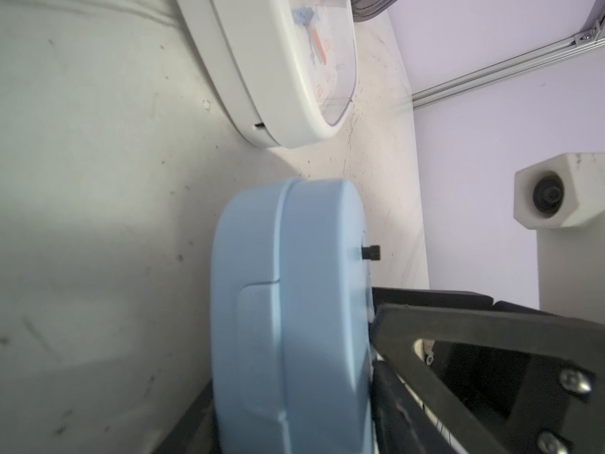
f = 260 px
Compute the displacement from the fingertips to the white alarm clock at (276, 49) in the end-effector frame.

0.010 m left, 0.099 m up, 0.039 m forward

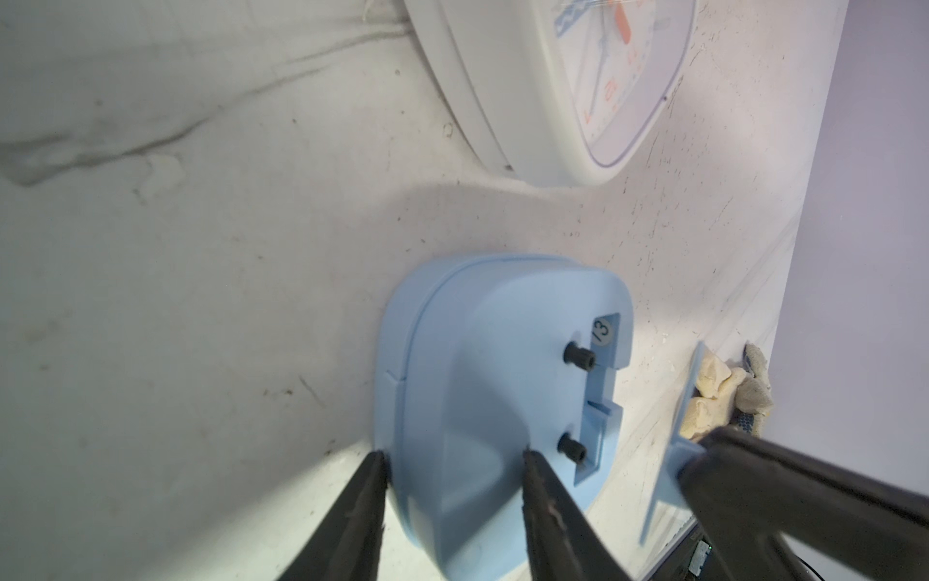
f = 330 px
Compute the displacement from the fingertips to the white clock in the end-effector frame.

0.023 m right, 0.095 m up, 0.025 m forward

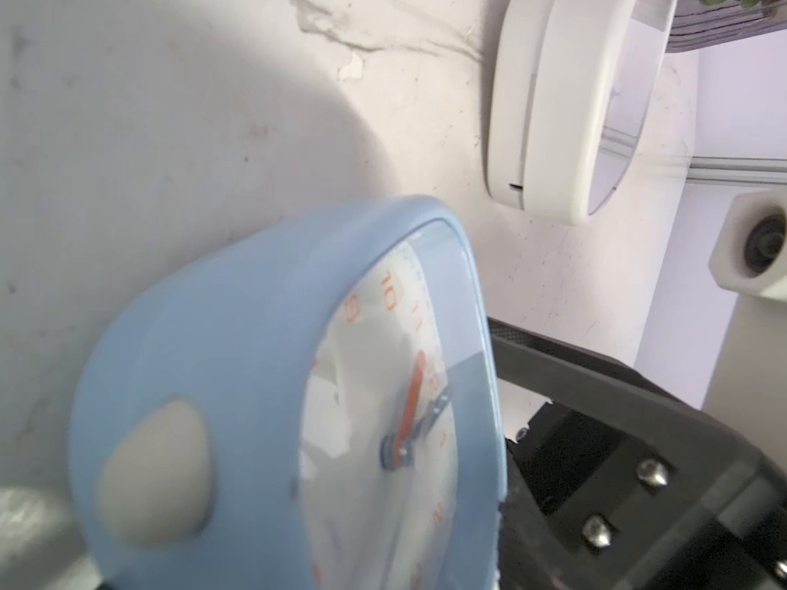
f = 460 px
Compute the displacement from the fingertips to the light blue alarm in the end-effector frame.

0.008 m left, 0.045 m up, 0.024 m back

